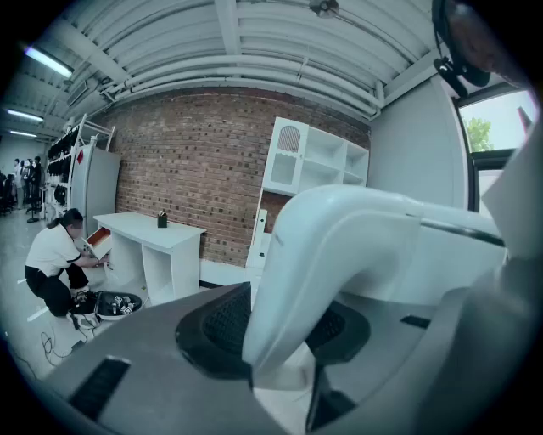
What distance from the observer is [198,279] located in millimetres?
1395

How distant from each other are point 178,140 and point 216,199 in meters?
0.93

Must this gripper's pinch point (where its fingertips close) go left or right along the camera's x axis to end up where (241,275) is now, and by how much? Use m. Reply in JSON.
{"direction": "left", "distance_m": 0.362}

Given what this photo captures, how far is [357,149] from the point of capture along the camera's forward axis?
1133 millimetres

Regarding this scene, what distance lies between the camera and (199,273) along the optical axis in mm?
1391

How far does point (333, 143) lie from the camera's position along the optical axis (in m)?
1.17

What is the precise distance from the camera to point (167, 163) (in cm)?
127.2

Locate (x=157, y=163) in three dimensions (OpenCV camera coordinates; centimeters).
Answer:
(-145.5, -69.4, 125.8)

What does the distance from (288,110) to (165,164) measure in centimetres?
166.5

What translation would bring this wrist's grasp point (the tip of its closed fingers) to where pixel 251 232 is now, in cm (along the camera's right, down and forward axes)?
(-22.8, 11.2, 132.5)

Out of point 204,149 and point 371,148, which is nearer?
point 204,149

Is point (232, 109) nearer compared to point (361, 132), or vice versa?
point (232, 109)

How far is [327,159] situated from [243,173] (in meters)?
0.97

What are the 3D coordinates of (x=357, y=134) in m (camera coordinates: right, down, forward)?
(1.193, -1.147, 1.397)

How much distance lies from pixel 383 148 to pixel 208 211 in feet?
7.56

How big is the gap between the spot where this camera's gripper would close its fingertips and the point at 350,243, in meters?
0.08

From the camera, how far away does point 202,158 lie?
4.275ft

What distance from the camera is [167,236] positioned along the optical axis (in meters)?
0.91

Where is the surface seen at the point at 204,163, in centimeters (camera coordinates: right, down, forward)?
(-75.4, -61.8, 131.2)

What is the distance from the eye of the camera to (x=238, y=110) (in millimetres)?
1265

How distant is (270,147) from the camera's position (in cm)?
102.4

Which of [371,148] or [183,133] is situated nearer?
[183,133]

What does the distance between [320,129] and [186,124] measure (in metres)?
1.68

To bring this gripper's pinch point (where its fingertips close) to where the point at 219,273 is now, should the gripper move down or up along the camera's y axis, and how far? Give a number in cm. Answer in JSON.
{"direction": "down", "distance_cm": 62.2}

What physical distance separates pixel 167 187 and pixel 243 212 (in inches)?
40.17
